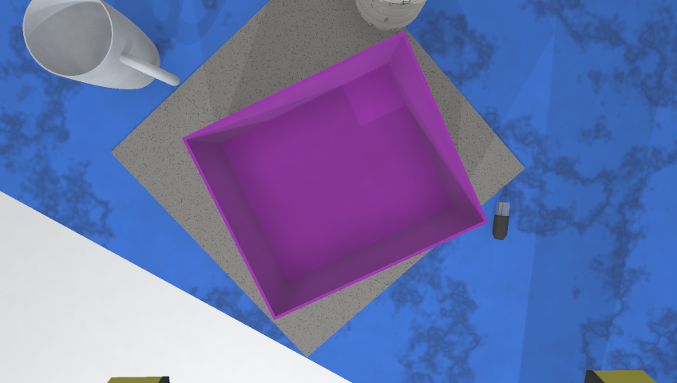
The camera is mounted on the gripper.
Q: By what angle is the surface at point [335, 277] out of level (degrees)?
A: 90
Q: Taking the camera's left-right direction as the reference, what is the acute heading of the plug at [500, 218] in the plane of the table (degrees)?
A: 85
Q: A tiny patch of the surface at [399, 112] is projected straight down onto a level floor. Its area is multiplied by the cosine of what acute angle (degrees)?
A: 0
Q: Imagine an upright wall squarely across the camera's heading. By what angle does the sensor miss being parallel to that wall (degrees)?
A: 84
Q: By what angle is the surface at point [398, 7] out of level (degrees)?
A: 90
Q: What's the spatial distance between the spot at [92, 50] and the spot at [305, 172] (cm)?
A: 25.3
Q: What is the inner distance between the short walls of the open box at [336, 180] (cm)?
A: 20.3
